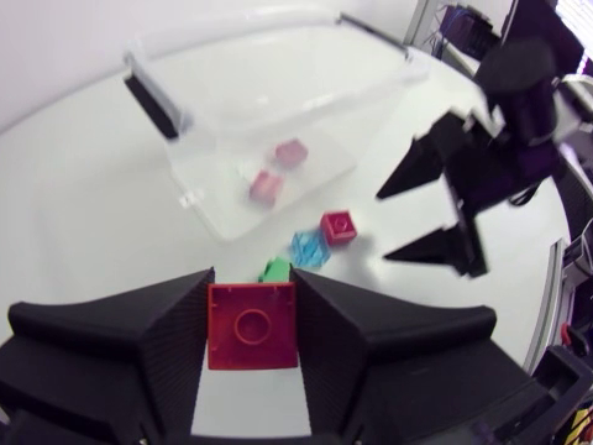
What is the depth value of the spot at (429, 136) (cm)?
25.4 cm
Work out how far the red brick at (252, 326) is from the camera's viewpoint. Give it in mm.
96 mm
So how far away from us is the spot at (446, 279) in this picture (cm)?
32.5 cm
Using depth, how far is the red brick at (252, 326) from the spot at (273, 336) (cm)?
0.8 cm
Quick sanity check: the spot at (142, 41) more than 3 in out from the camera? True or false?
true
